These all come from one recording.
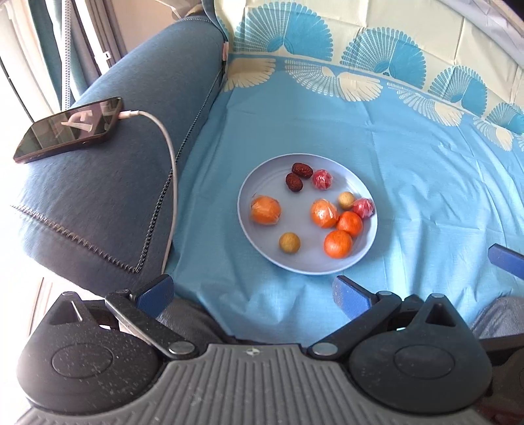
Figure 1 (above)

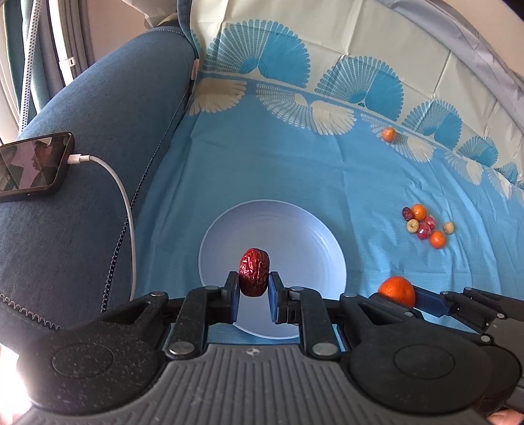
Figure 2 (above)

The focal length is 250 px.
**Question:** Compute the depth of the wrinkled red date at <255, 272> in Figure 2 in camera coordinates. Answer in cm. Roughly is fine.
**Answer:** It's about 14cm away.

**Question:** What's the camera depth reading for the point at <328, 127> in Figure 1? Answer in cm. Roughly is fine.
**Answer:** It's about 45cm away.

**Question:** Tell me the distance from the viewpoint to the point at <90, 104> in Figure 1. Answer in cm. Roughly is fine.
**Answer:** I'd estimate 24cm.

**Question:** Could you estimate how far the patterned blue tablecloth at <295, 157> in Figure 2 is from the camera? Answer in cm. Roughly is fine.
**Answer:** About 46cm.

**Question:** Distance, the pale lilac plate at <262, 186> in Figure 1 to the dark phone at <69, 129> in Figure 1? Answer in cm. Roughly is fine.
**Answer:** About 28cm.

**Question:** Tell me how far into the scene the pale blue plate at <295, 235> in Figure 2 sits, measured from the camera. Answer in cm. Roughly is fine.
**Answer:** 36cm from the camera.

